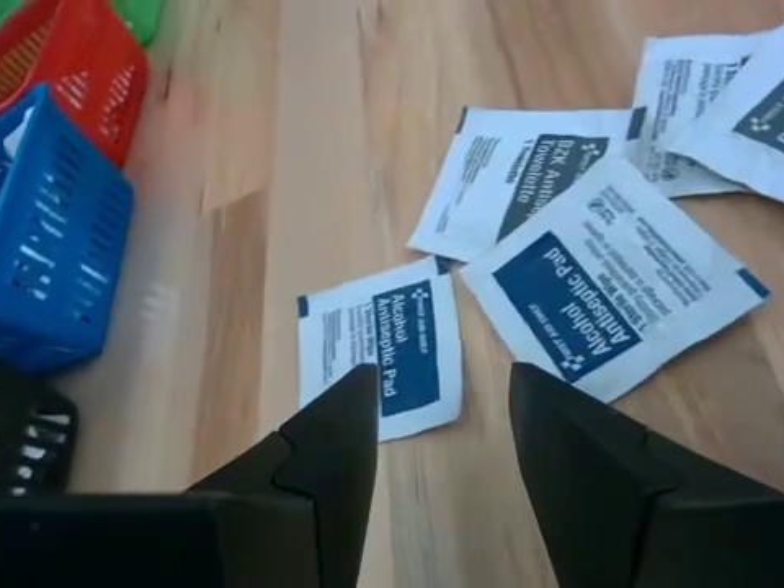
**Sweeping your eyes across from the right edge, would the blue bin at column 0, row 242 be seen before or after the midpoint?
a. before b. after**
b

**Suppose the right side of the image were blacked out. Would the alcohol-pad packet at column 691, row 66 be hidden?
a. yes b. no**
a

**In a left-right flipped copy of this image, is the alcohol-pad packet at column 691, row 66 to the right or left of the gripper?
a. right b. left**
b

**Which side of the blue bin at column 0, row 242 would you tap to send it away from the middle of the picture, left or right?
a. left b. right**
b

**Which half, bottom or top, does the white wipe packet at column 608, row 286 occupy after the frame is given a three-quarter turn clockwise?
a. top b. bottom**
a

